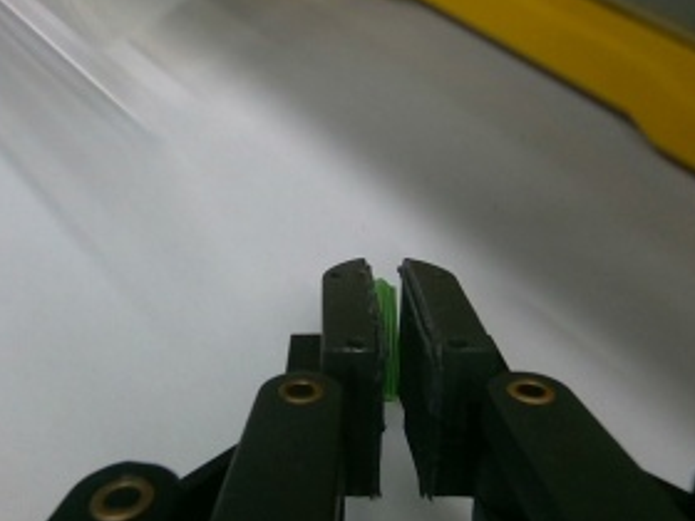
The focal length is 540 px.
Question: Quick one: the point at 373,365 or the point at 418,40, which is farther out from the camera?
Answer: the point at 418,40

